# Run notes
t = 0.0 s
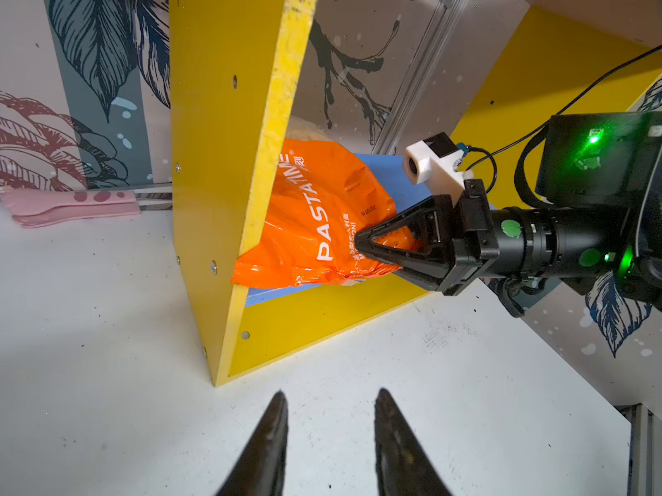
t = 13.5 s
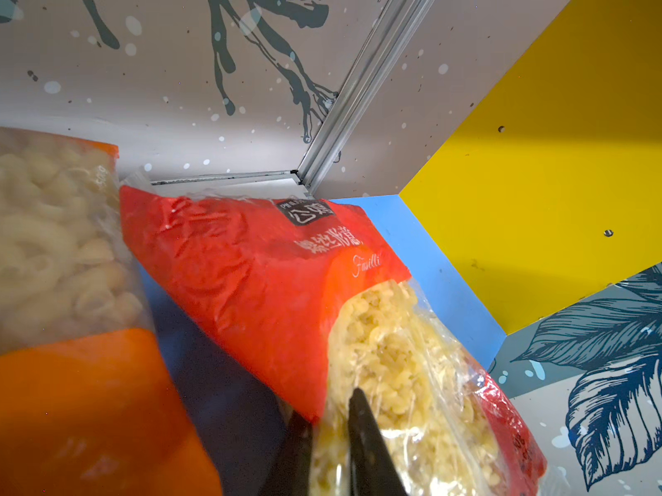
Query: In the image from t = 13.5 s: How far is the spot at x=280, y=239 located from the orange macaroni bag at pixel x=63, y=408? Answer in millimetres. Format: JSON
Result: {"result_mm": 77}
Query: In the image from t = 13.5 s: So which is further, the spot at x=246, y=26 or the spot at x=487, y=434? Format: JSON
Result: {"result": "spot at x=246, y=26"}
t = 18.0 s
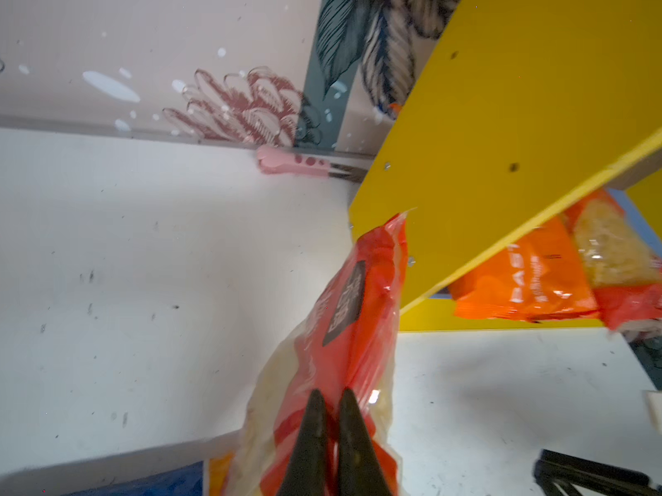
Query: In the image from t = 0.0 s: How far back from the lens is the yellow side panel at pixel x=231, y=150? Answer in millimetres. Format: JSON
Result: {"result_mm": 153}
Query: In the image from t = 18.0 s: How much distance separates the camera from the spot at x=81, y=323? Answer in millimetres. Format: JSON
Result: {"result_mm": 299}
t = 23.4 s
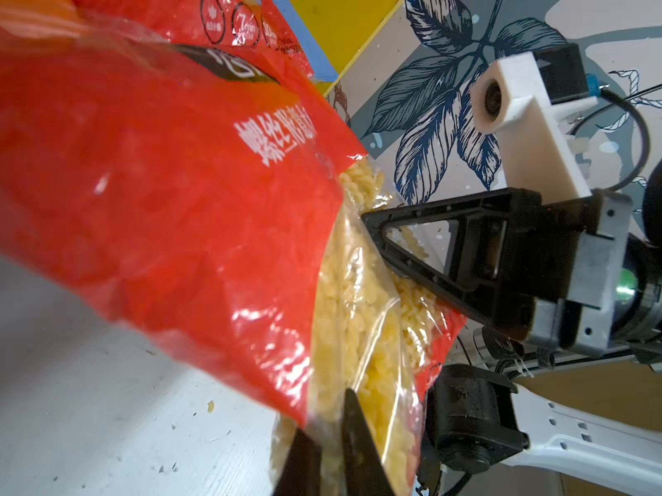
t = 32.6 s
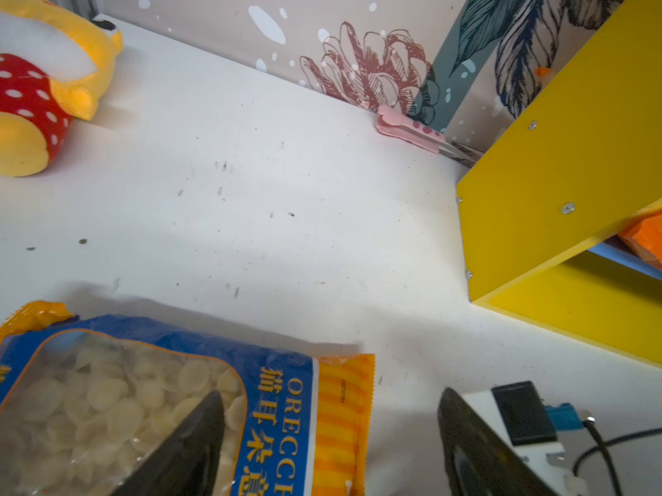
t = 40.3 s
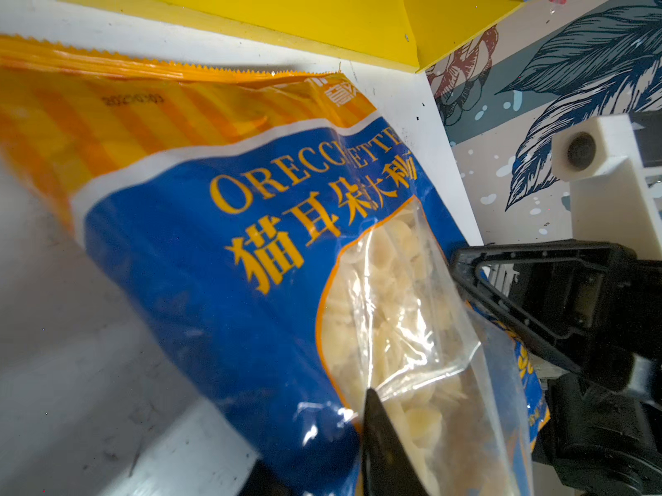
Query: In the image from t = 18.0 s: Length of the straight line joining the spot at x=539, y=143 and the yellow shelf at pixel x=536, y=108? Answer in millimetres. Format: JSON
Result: {"result_mm": 22}
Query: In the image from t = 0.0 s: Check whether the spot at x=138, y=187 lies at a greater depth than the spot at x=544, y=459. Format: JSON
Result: {"result": true}
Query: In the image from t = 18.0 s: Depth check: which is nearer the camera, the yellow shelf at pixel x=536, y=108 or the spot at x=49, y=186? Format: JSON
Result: {"result": "yellow shelf at pixel x=536, y=108"}
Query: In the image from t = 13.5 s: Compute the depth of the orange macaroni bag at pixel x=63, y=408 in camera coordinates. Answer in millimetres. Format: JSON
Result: {"result_mm": 70}
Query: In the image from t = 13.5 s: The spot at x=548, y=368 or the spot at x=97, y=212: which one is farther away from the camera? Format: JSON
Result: {"result": "spot at x=548, y=368"}
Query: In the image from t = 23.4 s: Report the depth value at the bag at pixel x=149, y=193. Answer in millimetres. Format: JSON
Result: {"result_mm": 58}
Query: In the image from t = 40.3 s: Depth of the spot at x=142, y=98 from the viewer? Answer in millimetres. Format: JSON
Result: {"result_mm": 104}
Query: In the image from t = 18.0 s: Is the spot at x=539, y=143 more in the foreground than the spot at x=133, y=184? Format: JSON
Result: {"result": true}
